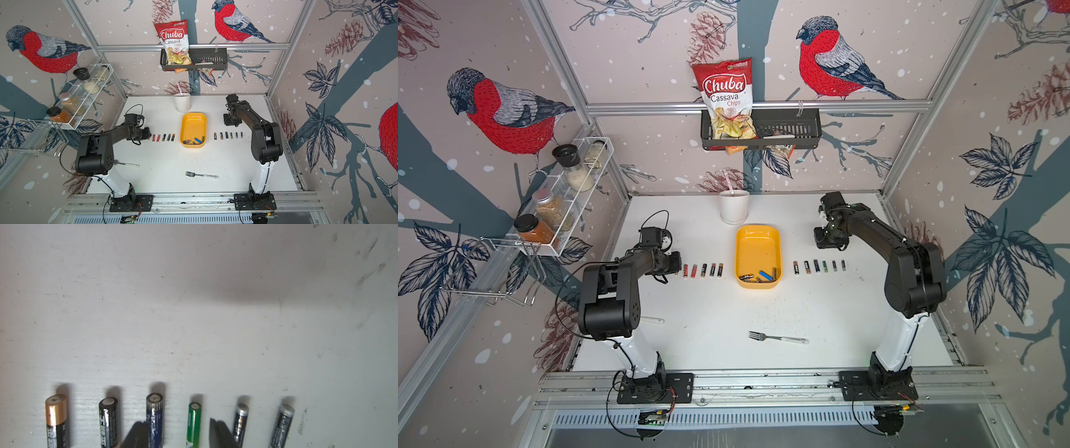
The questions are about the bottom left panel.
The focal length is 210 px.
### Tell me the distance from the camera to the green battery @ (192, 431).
Approximately 161 millimetres

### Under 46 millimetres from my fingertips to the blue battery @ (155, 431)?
No

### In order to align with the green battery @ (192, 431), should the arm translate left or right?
Right

